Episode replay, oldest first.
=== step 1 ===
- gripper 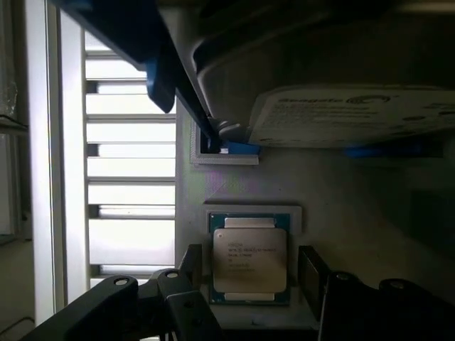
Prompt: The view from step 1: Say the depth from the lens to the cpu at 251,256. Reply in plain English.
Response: Depth: 15.9 centimetres.

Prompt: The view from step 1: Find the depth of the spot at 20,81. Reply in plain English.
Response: It's roughly 93.3 centimetres from the lens.

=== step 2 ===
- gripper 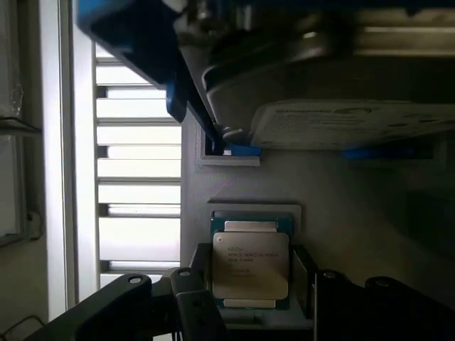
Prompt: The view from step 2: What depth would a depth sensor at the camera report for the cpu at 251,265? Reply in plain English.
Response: I'd say 13.9 centimetres.

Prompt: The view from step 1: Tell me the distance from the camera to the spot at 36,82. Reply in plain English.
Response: About 17.7 centimetres.

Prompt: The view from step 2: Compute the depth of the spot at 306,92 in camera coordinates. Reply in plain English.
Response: Around 5.2 centimetres.

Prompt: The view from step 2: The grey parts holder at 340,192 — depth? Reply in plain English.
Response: The depth is 17.7 centimetres.

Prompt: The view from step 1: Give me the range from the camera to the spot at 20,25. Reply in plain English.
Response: Approximately 95.7 centimetres.

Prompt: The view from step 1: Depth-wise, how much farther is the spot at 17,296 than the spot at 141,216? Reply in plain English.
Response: By about 86.5 centimetres.

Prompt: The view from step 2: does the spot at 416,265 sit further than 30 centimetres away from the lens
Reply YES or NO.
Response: NO.

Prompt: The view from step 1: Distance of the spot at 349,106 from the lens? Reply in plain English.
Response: The camera is 6.2 centimetres from the spot at 349,106.

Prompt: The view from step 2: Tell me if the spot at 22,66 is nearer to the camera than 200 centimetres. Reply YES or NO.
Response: YES.

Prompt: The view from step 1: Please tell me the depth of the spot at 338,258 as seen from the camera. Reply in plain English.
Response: Estimated at 17.0 centimetres.

